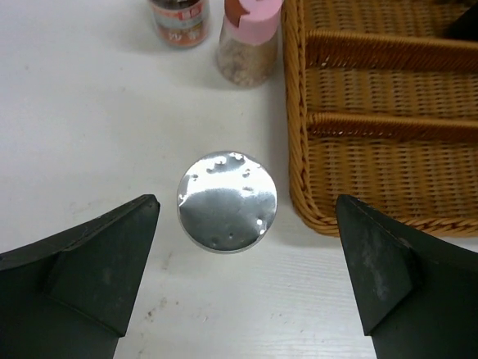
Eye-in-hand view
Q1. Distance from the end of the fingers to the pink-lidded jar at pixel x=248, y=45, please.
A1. 18.2 cm.

